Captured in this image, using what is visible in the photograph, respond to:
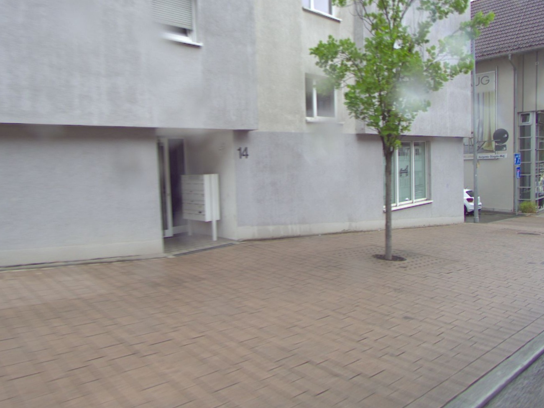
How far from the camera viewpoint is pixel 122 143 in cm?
714

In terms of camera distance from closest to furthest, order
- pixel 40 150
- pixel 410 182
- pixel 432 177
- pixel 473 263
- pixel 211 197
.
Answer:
1. pixel 40 150
2. pixel 473 263
3. pixel 211 197
4. pixel 410 182
5. pixel 432 177

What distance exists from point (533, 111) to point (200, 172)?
23069 millimetres

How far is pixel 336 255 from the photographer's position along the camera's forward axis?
799cm

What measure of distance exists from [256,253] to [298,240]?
1.90 meters

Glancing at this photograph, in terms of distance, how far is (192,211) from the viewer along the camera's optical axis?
9414 millimetres

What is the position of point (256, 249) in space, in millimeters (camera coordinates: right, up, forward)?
(-310, -865, 8244)

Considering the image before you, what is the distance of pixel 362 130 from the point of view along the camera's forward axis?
12.1m

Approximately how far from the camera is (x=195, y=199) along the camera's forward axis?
9.31m

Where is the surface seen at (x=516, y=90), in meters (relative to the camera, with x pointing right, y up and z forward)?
(14.00, 6.28, 24.78)

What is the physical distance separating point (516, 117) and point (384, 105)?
20.8 m

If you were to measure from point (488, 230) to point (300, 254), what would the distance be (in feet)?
30.4

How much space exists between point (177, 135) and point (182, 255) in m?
3.53

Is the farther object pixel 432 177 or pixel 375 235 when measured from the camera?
pixel 432 177

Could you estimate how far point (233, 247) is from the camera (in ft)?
27.8

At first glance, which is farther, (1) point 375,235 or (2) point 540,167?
(2) point 540,167

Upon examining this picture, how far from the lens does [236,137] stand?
8993 mm

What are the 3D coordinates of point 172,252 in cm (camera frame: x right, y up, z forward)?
(-195, -90, 800)

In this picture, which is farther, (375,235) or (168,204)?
(375,235)

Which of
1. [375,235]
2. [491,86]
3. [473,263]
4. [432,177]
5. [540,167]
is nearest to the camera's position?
[473,263]

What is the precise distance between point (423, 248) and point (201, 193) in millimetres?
5033

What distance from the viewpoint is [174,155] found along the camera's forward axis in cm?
1066

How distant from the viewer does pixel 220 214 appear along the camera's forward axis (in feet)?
30.6
